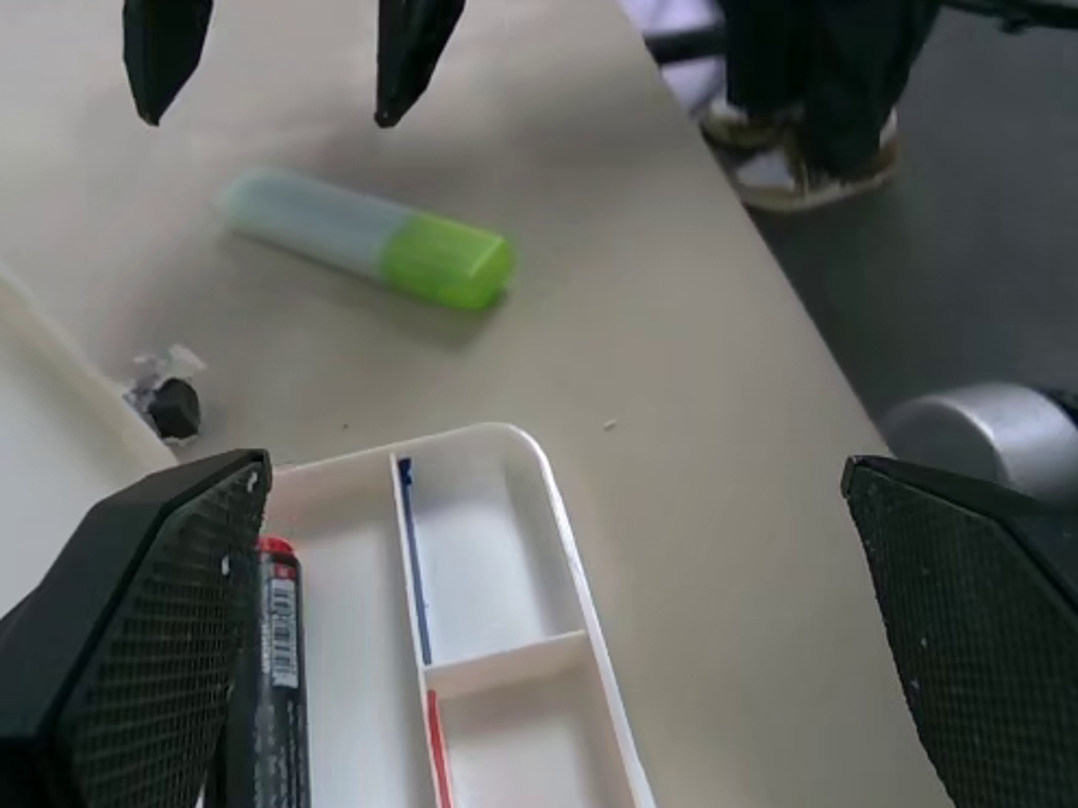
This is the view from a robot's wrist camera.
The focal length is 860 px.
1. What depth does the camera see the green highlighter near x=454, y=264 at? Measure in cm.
Maybe 25 centimetres.
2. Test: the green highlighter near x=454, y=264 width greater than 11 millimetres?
yes
